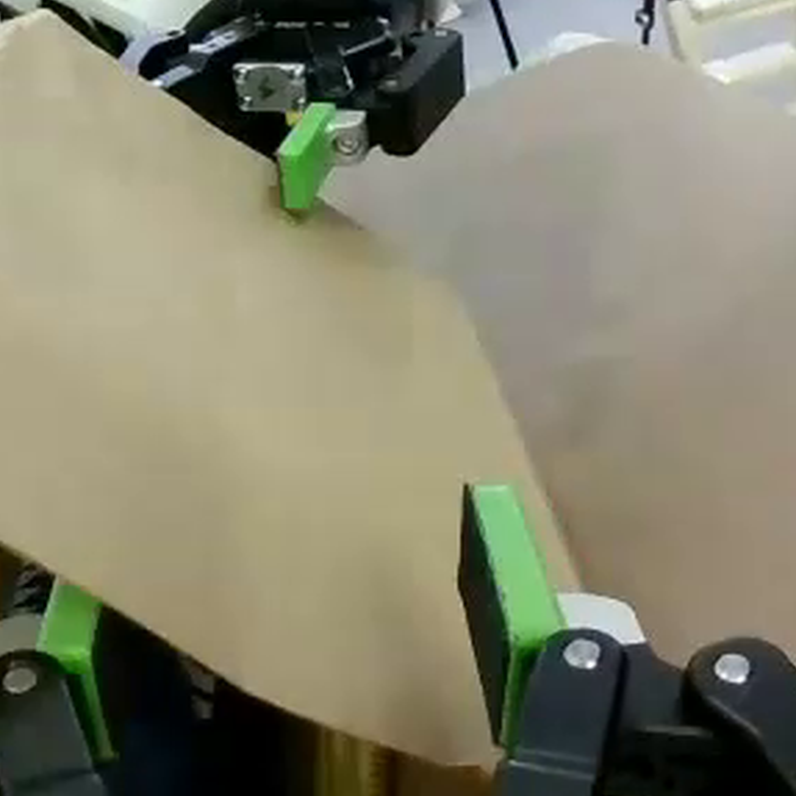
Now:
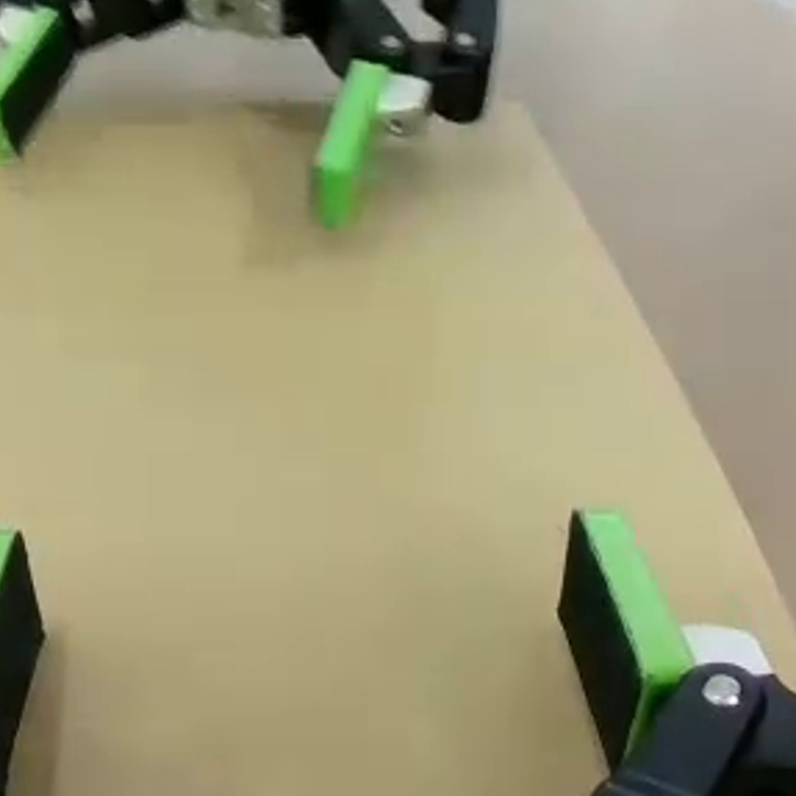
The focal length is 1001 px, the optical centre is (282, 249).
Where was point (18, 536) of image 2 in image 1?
out of view
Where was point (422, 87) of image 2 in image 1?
moved
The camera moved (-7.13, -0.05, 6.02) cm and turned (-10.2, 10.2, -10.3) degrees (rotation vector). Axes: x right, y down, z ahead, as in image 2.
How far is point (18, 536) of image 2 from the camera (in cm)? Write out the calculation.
In image 1: out of view, so can't triangulate
Estimated depth ~ 14.8 cm
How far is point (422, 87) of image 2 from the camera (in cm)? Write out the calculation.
In image 1: it moved, so can't triangulate
Estimated depth ~ 24.6 cm
